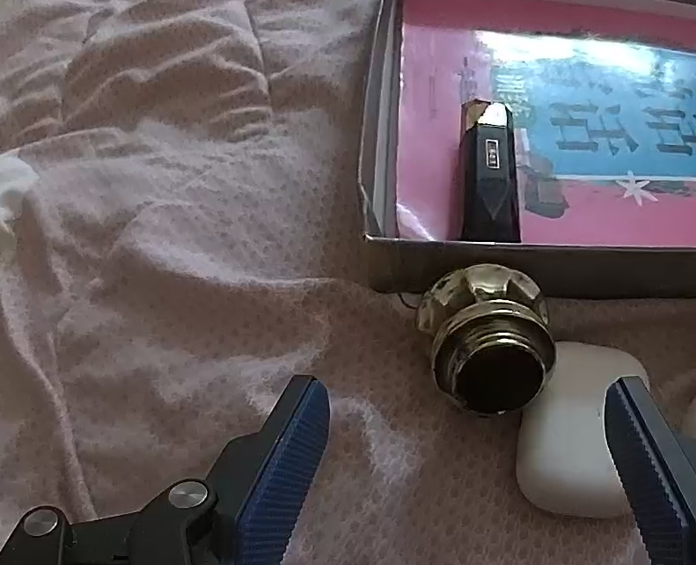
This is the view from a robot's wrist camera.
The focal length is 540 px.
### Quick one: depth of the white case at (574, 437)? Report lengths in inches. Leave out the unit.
5.8

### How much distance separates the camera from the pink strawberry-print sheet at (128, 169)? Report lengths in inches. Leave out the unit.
8.9

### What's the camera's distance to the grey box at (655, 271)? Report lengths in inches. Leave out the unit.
6.4

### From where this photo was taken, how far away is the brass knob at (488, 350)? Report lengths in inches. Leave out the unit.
5.6

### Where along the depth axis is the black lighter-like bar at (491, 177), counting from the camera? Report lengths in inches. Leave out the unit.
7.3

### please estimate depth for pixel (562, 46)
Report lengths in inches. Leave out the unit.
10.5

